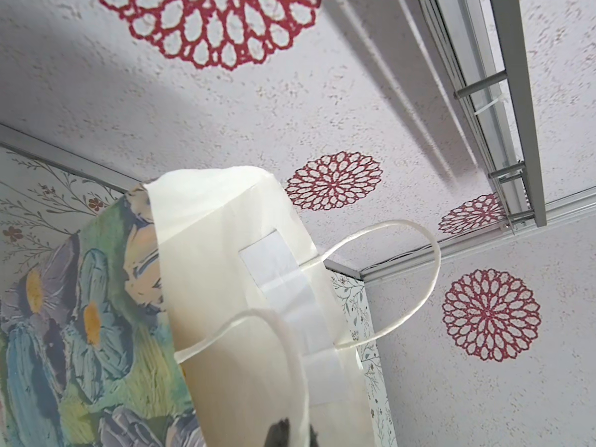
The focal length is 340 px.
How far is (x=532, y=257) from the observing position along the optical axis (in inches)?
31.70

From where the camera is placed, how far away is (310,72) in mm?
393

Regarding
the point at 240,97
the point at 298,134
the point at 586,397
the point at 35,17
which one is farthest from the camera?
the point at 586,397

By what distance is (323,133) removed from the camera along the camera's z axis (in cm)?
48.3

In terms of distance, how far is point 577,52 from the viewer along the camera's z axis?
42.3 centimetres

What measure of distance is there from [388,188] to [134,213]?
1.825 feet

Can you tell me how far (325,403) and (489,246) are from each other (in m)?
0.79

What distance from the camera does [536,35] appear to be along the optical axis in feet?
1.30

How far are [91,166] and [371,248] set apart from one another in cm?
66.5

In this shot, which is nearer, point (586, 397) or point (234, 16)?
point (234, 16)

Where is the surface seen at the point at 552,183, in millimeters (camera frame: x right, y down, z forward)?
(522, -75, 699)

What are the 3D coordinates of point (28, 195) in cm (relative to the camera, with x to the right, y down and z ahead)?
(-28.3, -2.7, 35.4)

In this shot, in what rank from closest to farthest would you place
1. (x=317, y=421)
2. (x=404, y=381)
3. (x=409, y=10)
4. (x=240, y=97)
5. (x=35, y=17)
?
(x=317, y=421)
(x=35, y=17)
(x=409, y=10)
(x=240, y=97)
(x=404, y=381)

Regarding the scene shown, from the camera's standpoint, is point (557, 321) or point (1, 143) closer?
point (1, 143)

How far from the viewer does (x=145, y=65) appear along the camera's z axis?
0.35 meters

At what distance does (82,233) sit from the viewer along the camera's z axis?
0.532 feet

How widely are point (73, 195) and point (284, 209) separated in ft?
0.98

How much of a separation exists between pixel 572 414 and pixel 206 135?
0.91 meters

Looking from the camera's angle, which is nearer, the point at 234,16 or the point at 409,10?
the point at 234,16

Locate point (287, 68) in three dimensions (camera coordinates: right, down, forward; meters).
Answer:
(-0.012, -0.159, 0.384)

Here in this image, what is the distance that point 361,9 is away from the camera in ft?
1.12

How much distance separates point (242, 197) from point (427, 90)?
0.33 m

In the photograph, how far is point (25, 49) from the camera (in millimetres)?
316
